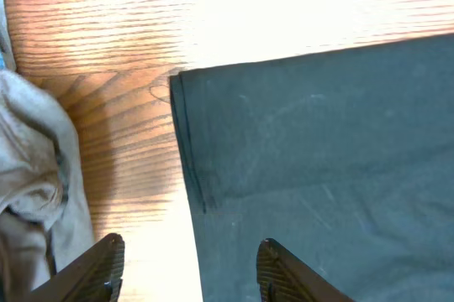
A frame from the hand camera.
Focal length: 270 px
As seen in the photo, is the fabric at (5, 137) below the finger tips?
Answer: No
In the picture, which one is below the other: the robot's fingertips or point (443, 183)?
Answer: The robot's fingertips
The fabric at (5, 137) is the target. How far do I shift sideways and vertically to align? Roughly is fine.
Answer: Left 4 in, up 1 in
